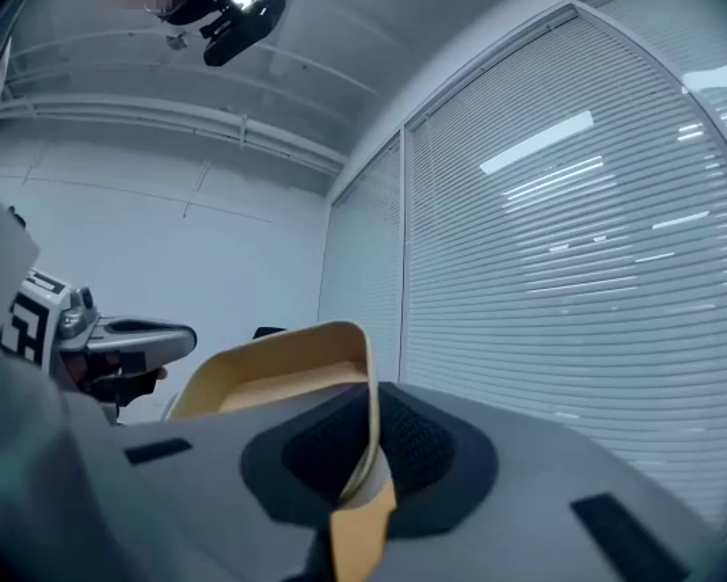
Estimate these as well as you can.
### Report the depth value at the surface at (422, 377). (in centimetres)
70.7 centimetres.

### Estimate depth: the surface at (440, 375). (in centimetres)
64.5 centimetres.

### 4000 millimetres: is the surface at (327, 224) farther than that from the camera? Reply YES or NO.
NO.

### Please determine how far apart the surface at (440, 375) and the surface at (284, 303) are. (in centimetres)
161.4 centimetres.

